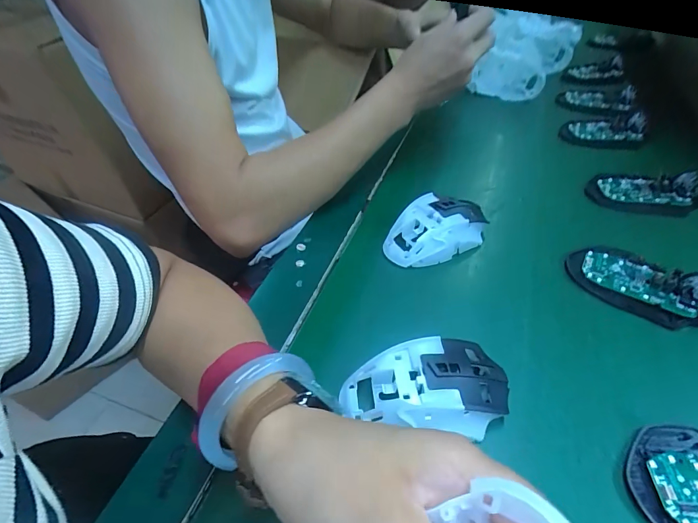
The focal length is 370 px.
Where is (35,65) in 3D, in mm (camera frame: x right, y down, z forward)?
(-601, -375, 728)

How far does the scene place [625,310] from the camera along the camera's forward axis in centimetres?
31.5

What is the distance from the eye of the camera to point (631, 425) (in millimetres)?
246

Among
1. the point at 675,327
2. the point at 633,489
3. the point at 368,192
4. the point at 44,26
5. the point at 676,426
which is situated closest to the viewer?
the point at 633,489

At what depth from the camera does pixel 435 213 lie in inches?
14.04

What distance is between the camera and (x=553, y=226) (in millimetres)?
376

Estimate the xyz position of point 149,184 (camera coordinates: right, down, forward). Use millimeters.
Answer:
(-431, -165, 810)

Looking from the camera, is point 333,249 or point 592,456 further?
point 333,249

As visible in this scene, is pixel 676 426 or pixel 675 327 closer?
pixel 676 426

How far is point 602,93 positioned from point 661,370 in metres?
0.492

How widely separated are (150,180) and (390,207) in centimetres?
61.0

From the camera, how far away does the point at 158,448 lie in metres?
0.248

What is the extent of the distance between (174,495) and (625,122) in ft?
2.144

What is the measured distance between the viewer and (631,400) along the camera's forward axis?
0.854 ft

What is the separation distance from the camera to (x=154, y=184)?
804 millimetres

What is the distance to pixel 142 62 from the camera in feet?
1.165

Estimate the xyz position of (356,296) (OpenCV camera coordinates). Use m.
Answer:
(0.008, 0.035, 0.366)

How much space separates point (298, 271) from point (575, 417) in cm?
26.1

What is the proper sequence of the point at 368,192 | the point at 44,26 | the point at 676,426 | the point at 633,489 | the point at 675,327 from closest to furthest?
the point at 633,489 < the point at 676,426 < the point at 675,327 < the point at 368,192 < the point at 44,26

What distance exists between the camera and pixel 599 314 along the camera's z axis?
315mm

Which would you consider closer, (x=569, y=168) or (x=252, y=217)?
(x=252, y=217)

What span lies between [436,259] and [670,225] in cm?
25.9
